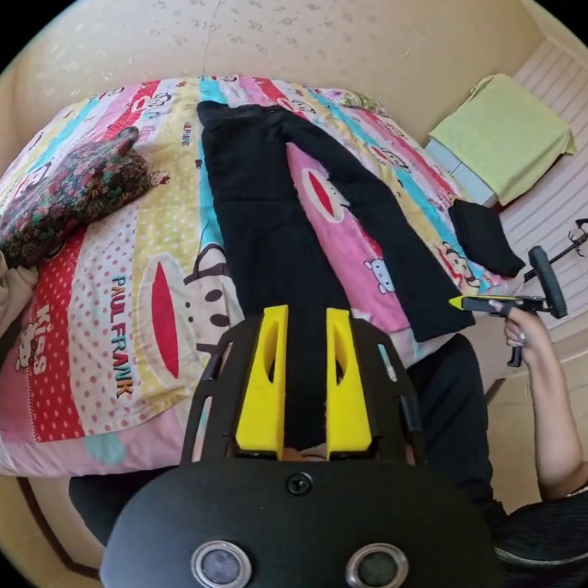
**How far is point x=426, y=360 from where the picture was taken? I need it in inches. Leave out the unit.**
17.7

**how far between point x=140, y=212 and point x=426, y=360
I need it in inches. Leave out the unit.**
27.6

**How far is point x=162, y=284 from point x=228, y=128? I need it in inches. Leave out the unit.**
20.2

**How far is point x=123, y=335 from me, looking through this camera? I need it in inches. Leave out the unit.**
9.5

